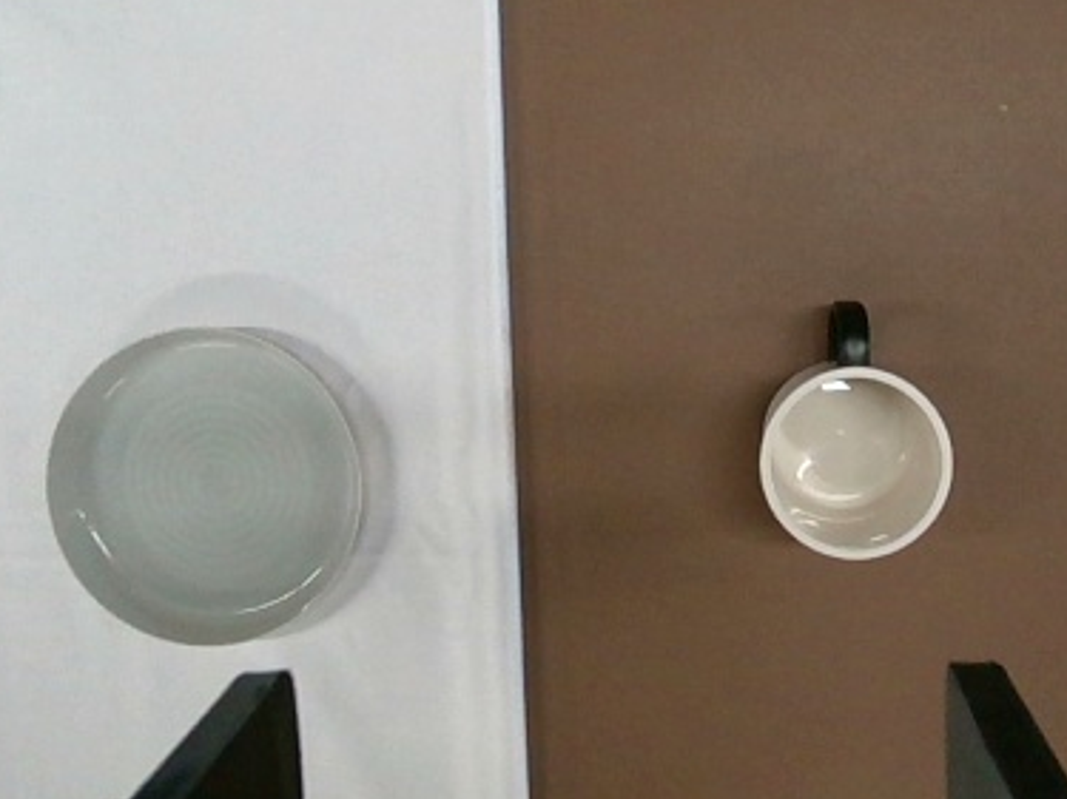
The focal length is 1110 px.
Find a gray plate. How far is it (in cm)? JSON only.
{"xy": [209, 479], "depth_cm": 63.9}
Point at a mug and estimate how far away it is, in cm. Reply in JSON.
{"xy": [857, 462], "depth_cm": 62.5}
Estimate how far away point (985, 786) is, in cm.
12.7
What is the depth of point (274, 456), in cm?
63.7
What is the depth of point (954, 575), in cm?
62.9
